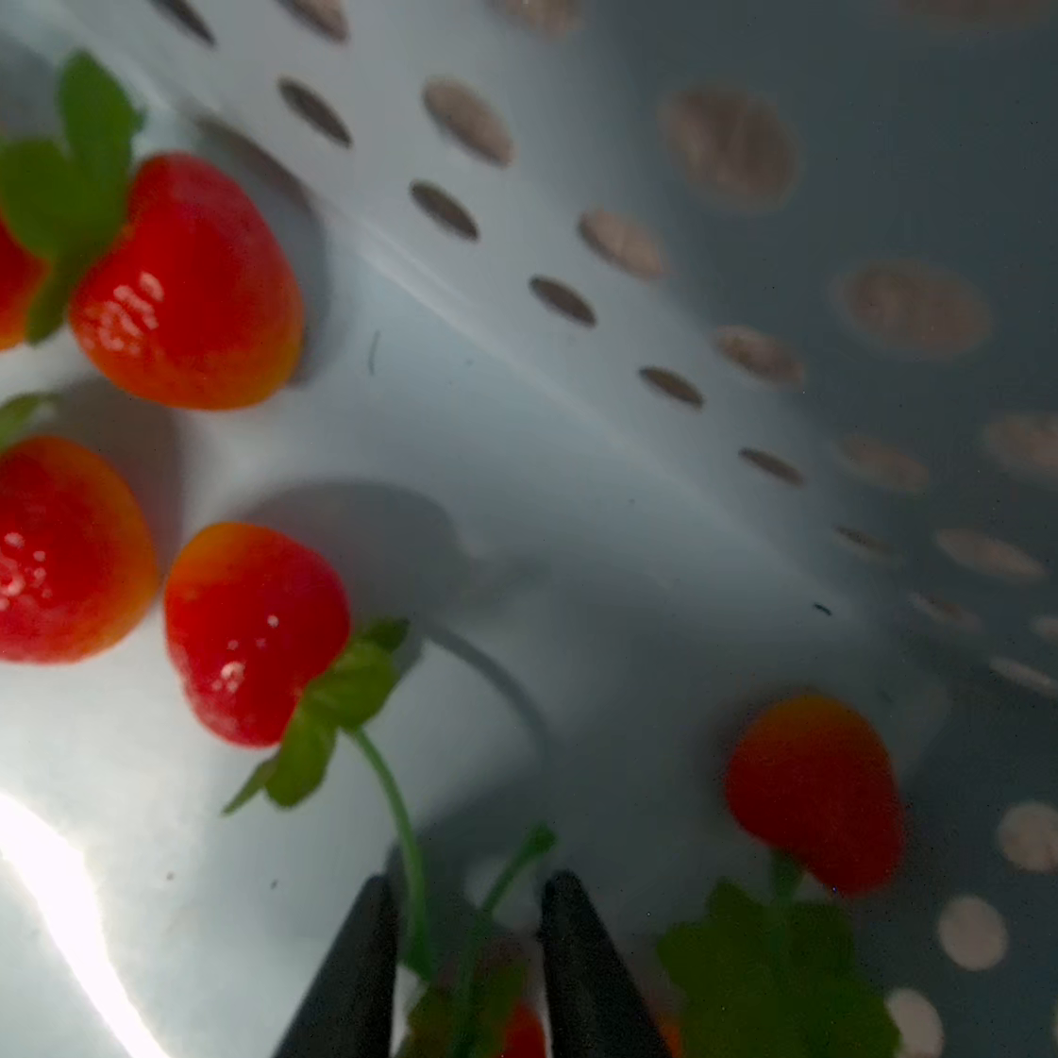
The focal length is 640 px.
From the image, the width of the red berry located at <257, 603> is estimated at 2.0 centimeters.
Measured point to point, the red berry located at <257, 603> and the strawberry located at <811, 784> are 7.8 centimeters apart.
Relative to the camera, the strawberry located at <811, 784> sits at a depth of 8.9 centimeters.
